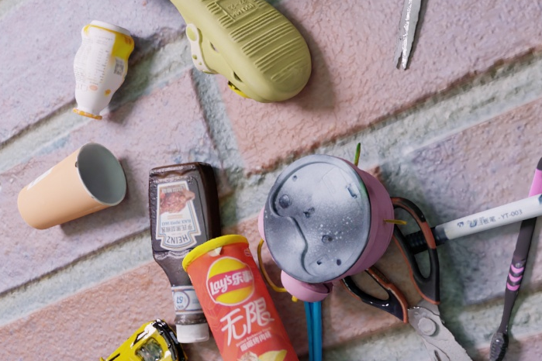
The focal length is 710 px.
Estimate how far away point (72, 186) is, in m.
0.81
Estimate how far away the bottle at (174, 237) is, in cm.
78.4
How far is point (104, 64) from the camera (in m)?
0.80
